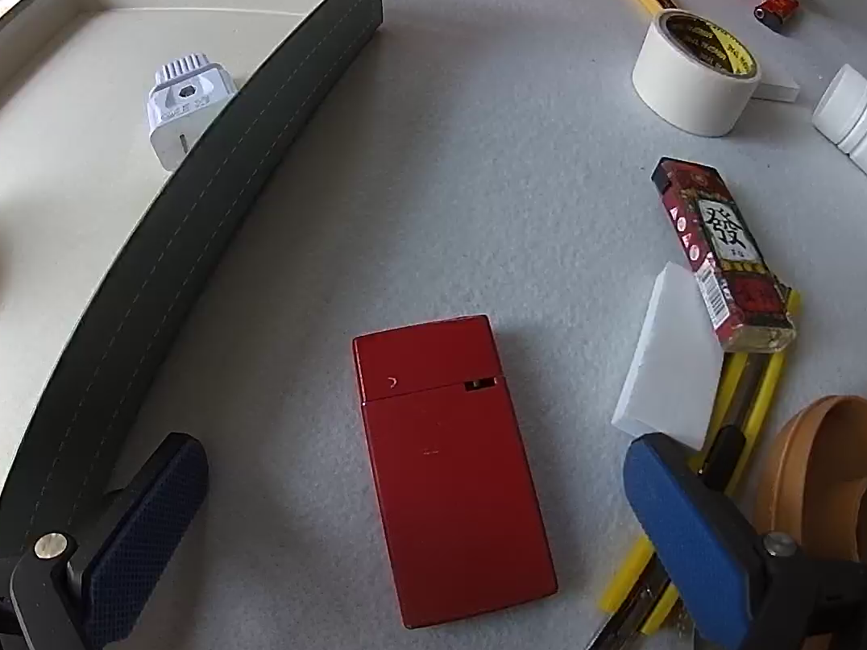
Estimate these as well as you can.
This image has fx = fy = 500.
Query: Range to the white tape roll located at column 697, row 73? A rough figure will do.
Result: approximately 0.14 metres
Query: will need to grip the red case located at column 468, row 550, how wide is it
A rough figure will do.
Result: approximately 0.03 metres
